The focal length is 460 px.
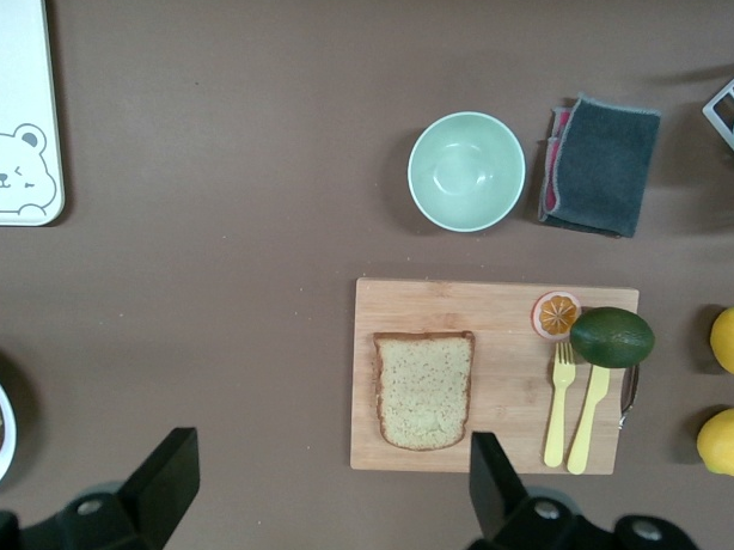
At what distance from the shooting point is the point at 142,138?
51.4 cm

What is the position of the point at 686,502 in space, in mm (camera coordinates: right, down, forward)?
(412, 294, 590)

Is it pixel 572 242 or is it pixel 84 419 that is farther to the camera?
pixel 84 419

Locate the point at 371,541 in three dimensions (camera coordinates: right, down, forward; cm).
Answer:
(0.6, 34.7, 60.1)

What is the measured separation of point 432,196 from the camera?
509 millimetres

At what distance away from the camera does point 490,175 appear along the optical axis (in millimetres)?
502

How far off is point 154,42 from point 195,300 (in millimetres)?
288

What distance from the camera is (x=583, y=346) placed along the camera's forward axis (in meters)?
0.498

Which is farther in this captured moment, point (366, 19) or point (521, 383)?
point (521, 383)

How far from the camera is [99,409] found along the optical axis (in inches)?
22.40

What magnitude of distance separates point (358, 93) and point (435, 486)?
0.485m

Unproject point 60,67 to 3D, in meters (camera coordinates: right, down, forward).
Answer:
(-0.335, -0.227, 0.501)

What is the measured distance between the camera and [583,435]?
556 millimetres

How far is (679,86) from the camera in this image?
0.505 metres

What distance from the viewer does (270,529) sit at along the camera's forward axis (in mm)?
597

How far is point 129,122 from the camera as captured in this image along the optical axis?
511mm

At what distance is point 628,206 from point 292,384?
1.439 ft

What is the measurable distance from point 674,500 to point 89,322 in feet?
2.514

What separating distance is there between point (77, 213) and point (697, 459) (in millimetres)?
813

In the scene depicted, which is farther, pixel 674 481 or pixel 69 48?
pixel 674 481

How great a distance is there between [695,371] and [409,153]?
0.438 m
